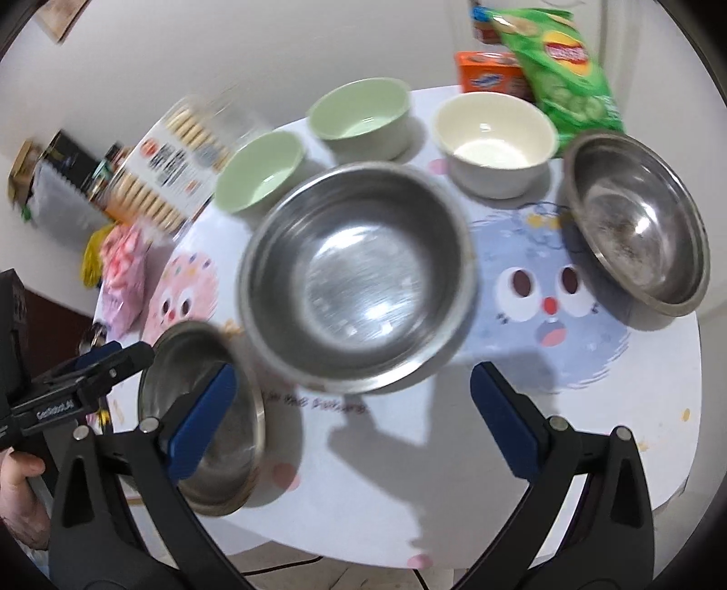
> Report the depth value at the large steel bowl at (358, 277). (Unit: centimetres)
24.9 centimetres
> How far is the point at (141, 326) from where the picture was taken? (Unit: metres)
0.344 metres
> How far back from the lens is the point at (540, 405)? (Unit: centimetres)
15.9 centimetres
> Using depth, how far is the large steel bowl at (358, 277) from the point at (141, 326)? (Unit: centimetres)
35.6 centimetres
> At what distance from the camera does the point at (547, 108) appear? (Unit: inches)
7.6 inches
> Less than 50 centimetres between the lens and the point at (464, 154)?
yes
